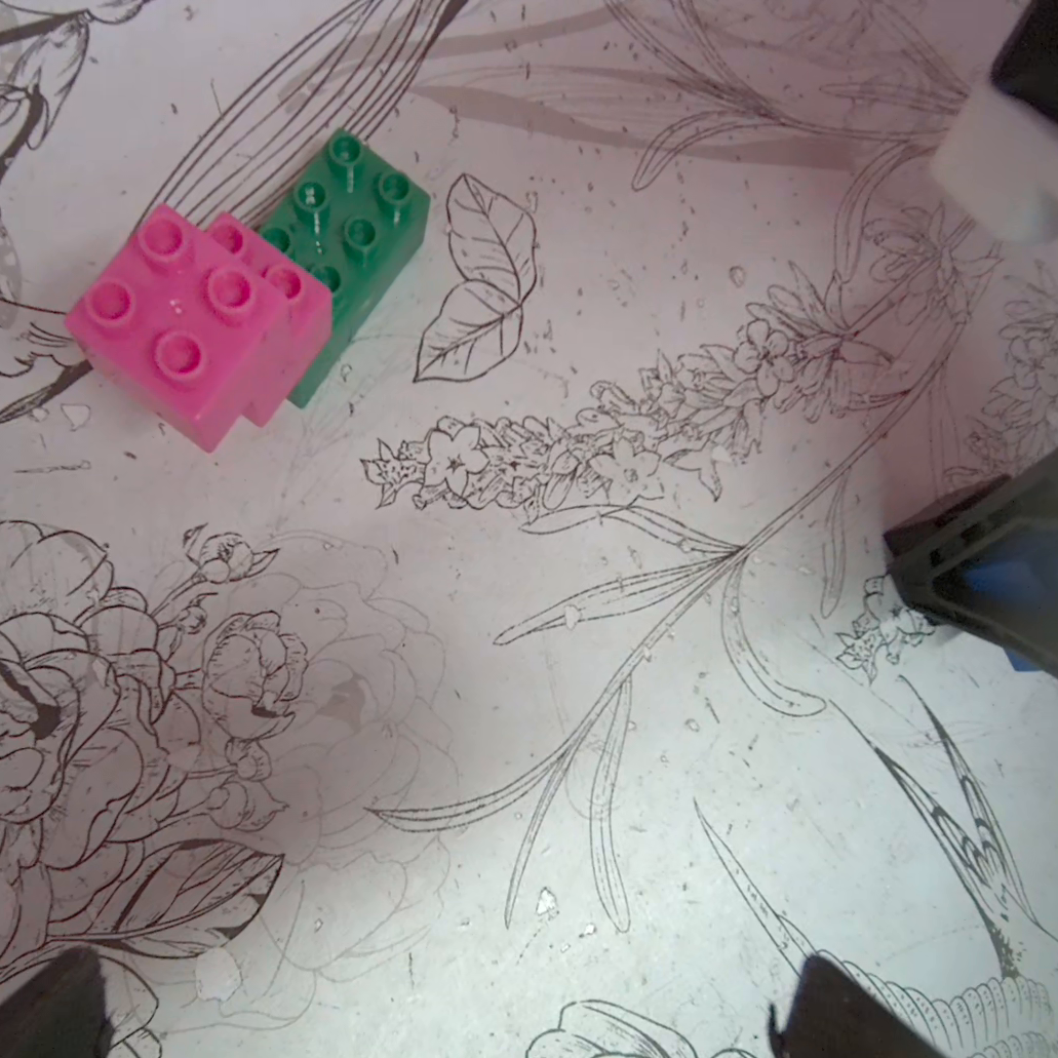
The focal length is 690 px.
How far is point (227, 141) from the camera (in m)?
0.21
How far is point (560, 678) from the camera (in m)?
0.20
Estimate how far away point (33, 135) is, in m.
0.20
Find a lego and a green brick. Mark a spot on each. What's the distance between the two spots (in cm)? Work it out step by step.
Lego: pixel (183, 322), depth ≈ 13.8 cm
Green brick: pixel (347, 224), depth ≈ 18.3 cm
Offset across the image ≈ 4.9 cm
Depth offset = 18.3 − 13.8 = 4.5 cm
Distance = √(offset across the image² + depth offset²) = √(4.9² + 4.5²) = 6.7 cm
